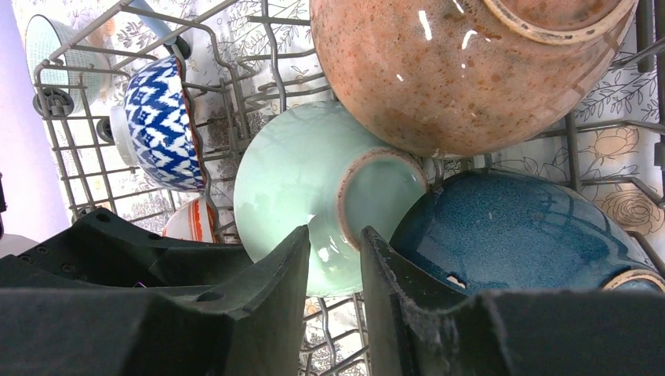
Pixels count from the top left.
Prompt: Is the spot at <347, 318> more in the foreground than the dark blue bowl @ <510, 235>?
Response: no

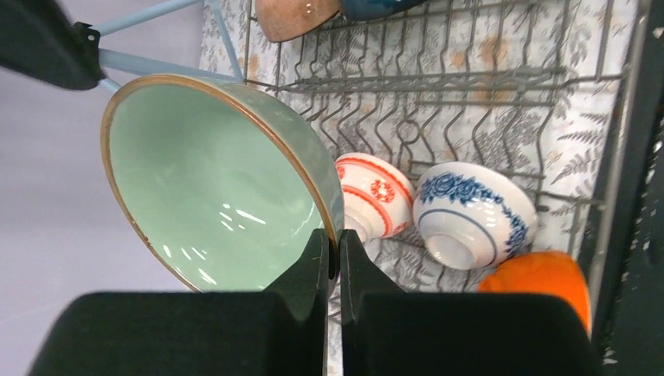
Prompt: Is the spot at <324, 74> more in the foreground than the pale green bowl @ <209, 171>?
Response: no

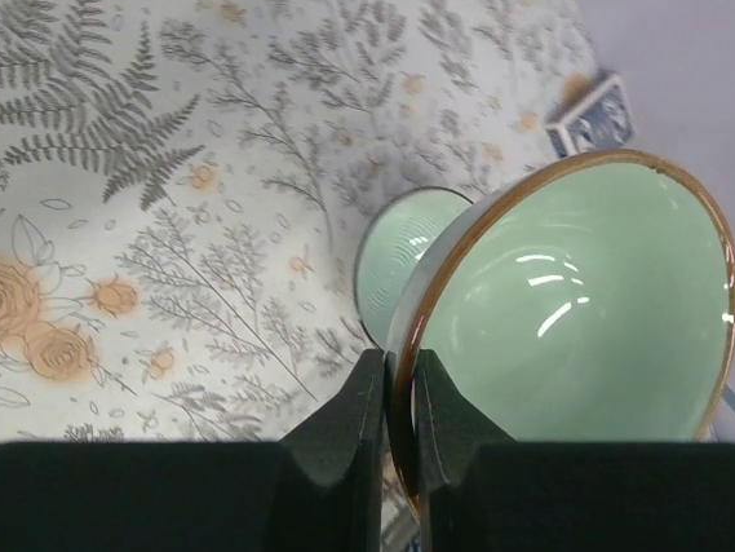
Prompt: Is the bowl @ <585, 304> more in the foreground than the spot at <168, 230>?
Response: yes

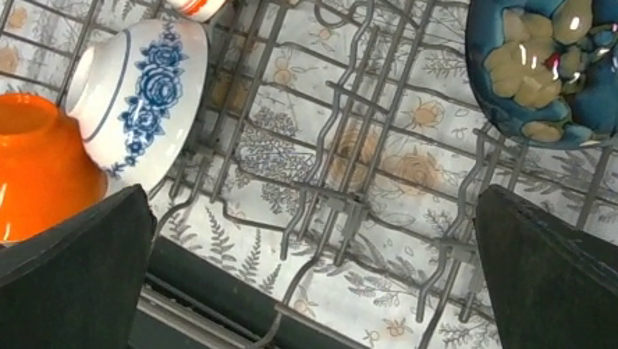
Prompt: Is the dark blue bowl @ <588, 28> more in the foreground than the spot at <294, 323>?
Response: yes

